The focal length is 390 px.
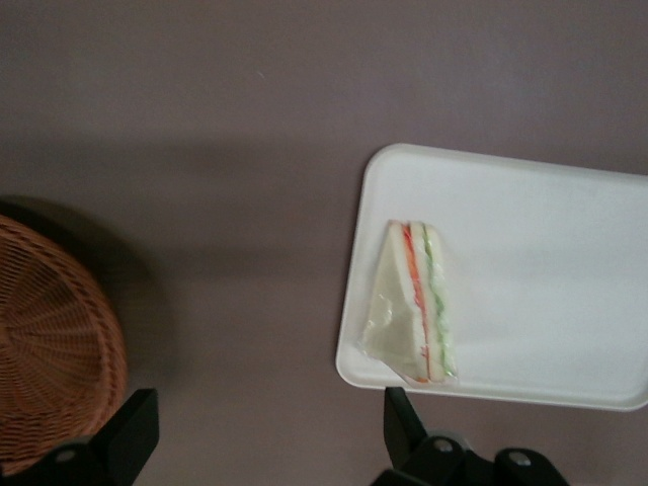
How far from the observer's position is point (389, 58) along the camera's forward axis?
339 millimetres

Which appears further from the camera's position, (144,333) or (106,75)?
(144,333)

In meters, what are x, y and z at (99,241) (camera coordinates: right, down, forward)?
(-0.225, -0.006, 0.387)

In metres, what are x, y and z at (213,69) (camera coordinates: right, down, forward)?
(-0.099, -0.155, 0.339)

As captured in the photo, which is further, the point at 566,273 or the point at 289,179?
the point at 566,273

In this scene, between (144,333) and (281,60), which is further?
(144,333)

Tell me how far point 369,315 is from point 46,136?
0.351 metres

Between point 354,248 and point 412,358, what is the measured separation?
14.3cm

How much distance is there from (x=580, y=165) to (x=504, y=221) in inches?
3.36

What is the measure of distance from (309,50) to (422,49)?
0.098 metres

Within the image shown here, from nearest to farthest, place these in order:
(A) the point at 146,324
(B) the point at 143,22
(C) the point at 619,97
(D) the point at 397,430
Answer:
(D) the point at 397,430
(B) the point at 143,22
(C) the point at 619,97
(A) the point at 146,324

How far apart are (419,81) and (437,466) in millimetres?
325

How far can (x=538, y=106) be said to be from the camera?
354 mm

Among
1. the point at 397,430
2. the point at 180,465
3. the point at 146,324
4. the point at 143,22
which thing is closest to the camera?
the point at 397,430

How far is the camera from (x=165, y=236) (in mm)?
387

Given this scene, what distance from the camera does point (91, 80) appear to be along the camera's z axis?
0.340 meters

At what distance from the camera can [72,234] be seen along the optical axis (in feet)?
1.258

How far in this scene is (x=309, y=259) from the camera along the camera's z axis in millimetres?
397

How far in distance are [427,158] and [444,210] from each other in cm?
5.3

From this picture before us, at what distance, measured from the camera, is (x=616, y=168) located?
373 millimetres

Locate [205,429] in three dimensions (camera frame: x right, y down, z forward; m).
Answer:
(-0.145, 0.216, 0.465)

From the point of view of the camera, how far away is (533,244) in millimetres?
395

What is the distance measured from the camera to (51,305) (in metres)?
0.391
